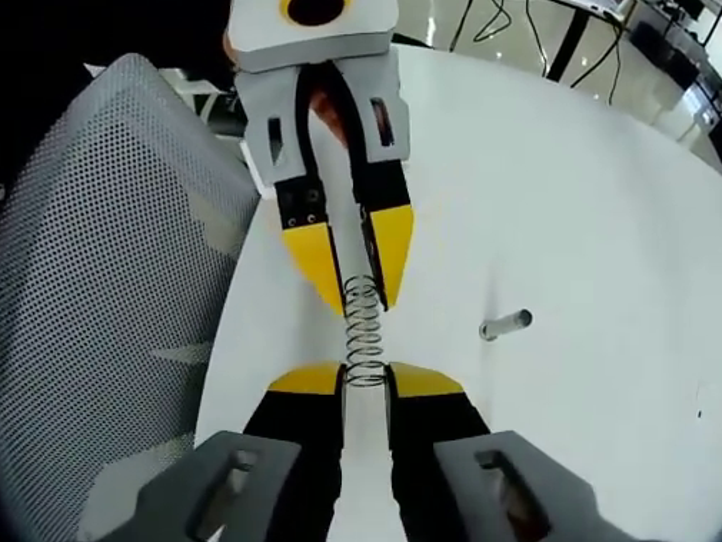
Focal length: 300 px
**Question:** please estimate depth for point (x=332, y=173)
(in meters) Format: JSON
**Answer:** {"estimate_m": 0.272}

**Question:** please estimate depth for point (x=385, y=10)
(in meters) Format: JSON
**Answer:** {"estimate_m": 0.091}

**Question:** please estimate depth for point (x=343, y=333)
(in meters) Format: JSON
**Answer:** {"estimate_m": 0.220}

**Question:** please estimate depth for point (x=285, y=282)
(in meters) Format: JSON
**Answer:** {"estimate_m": 0.233}

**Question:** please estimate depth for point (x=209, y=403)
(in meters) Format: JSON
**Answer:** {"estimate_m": 0.196}

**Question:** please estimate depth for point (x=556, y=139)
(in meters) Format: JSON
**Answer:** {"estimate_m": 0.300}

